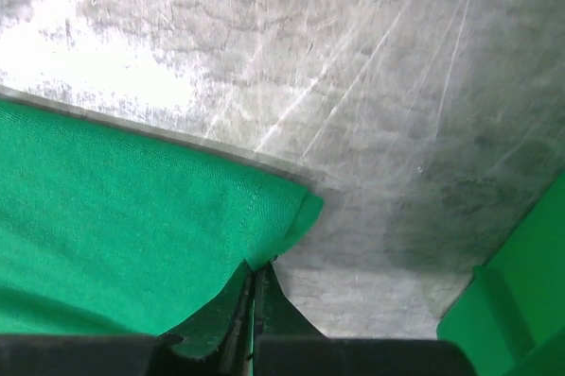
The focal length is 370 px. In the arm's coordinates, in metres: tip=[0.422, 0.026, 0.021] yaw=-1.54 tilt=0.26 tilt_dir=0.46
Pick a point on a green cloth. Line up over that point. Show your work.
Green cloth: at (98, 229)
Going straight down, the gripper lands at: (258, 260)
Error right in the image ≈ -0.066 m
Error up in the image ≈ 0.012 m
Image right, in the arm's axes = (cos(yaw), sin(yaw)) = (cos(-1.54), sin(-1.54)) = (0.031, -1.000)
Image up, in the arm's axes = (-sin(yaw), cos(yaw)) = (1.000, 0.031)
Move = error right * image right + error up * image up = -0.066 * (0.031, -1.000) + 0.012 * (1.000, 0.031) = (0.010, 0.066) m
New position = tip + move = (0.422, 0.026) + (0.010, 0.066) = (0.432, 0.092) m
Distance to move = sqrt(0.010^2 + 0.066^2) = 0.067 m
Already lined up (within 0.02 m)? 0.067 >= 0.02, so no
